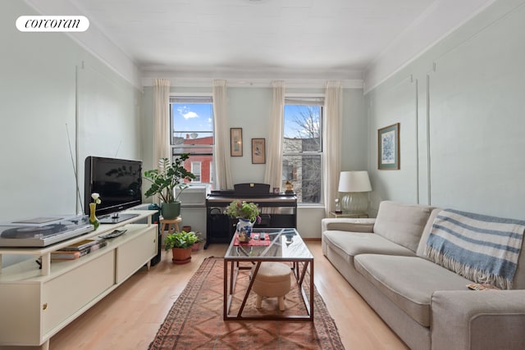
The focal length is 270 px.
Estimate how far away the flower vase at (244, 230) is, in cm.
272.9
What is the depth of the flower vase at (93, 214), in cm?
225.8
